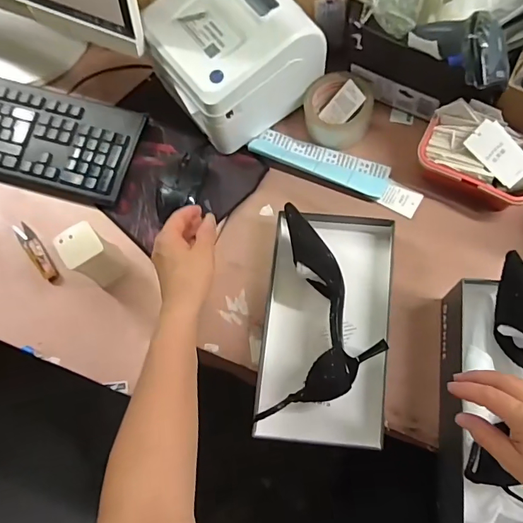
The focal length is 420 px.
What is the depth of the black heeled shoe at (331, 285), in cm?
54.4
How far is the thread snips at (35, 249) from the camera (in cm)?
60.8
